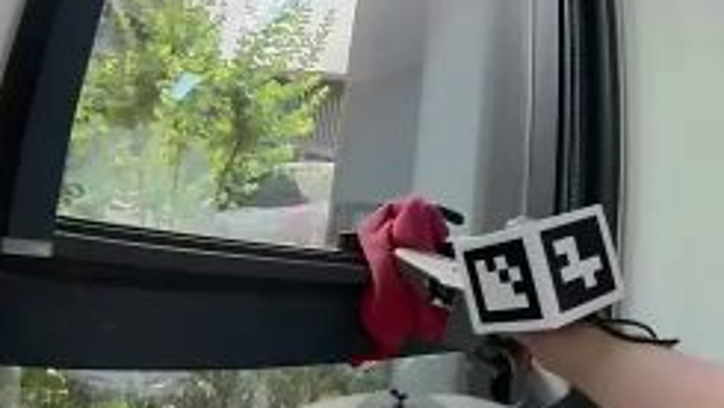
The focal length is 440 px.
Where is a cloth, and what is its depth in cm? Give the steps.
Pixel: (394, 270)
Endpoints: (401, 199), (401, 350)
Apparent size = 350 - 199 = 151 px
Actual size ~ 14.6 cm
Distance from the camera = focal length * actual size / apparent size = 440 * 14.6 / 151 = 42.5 cm
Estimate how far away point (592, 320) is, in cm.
26.5
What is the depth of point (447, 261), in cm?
35.5
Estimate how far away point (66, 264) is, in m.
0.251
